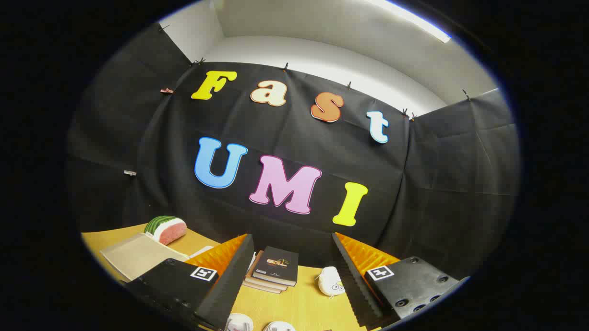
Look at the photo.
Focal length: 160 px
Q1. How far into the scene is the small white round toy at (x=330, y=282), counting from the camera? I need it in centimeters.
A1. 44.2 centimeters.

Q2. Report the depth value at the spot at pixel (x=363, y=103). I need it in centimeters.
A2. 101.3 centimeters.

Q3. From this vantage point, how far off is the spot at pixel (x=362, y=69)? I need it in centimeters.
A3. 117.6 centimeters.

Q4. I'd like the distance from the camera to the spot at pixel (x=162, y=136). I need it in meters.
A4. 0.823 meters.

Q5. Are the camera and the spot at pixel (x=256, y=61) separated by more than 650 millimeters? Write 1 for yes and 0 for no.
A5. 1

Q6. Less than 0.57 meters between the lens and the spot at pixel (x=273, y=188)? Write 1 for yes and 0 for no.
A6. 0

